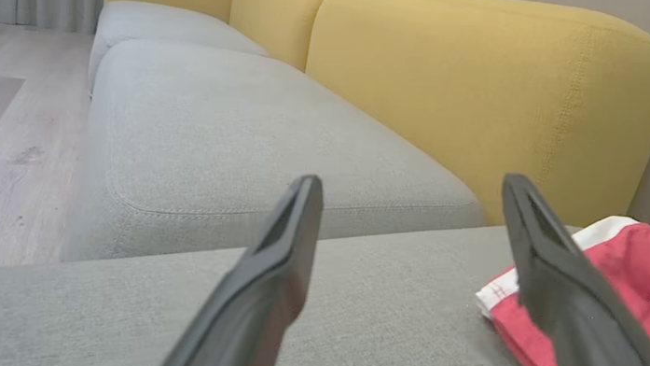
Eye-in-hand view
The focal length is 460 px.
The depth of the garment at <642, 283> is 30 cm.
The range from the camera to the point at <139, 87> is 91 cm.
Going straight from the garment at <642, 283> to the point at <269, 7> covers 191 cm.
